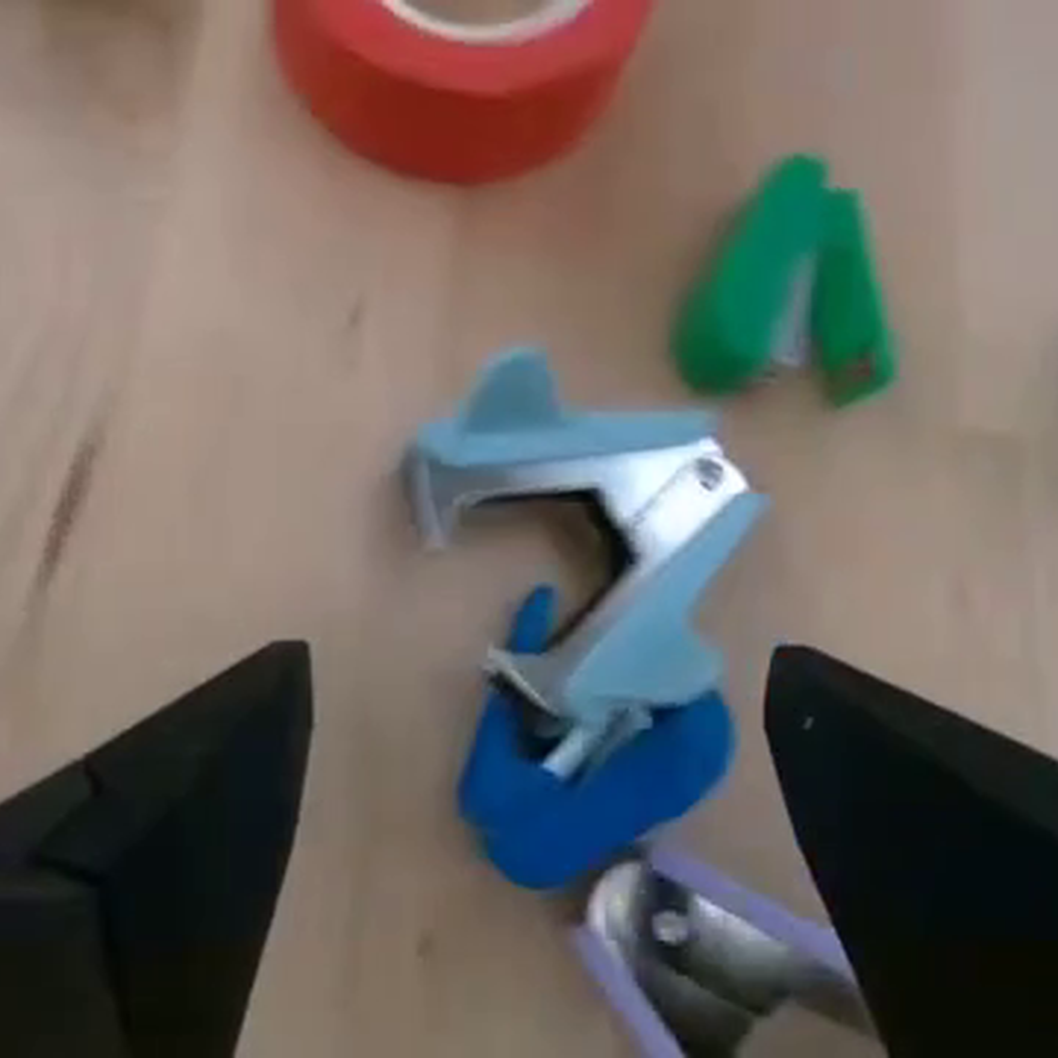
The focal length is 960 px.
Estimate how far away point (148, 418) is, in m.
0.146
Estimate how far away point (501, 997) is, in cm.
13.6
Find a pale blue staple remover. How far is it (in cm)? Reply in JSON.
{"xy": [680, 589], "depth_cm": 13.7}
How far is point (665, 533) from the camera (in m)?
0.140
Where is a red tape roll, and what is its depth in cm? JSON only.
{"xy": [462, 54], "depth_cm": 13.9}
